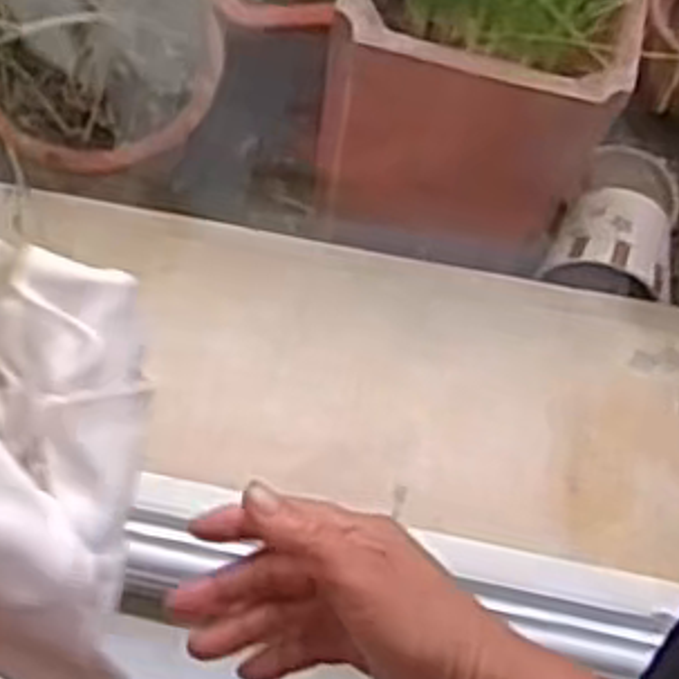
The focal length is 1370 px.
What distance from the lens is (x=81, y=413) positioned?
50.2 cm

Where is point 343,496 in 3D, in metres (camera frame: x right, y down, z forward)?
(0.003, 0.135, 1.191)

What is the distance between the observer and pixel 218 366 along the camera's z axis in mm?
1221

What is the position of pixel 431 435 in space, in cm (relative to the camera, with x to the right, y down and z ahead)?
(7.9, 8.3, 121.0)

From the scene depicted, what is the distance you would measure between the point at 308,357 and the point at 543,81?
12.39 inches

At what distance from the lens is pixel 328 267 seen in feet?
4.13

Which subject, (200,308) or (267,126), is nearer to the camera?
(200,308)

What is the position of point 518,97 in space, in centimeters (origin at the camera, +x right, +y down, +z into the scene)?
(17.8, -24.2, 139.4)

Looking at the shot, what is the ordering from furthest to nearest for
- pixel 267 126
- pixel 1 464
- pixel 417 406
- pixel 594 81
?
pixel 267 126, pixel 417 406, pixel 594 81, pixel 1 464

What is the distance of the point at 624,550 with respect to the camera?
1.14 meters

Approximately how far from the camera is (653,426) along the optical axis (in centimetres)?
117.9

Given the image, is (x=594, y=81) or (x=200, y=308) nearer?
(x=594, y=81)

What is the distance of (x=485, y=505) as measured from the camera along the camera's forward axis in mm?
1181

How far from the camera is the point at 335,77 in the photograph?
116.7 cm

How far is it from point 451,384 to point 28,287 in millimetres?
748

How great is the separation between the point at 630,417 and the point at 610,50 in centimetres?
30.6

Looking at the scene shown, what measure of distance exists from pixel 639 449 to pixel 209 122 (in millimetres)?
563

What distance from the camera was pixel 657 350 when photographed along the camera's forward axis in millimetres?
1266

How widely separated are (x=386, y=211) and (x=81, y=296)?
97.3cm

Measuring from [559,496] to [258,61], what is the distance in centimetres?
55.2

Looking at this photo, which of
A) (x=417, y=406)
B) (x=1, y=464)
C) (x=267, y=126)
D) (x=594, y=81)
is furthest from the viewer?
(x=267, y=126)

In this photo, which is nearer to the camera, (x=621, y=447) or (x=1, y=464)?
(x=1, y=464)

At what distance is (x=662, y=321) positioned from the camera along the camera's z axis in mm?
1281
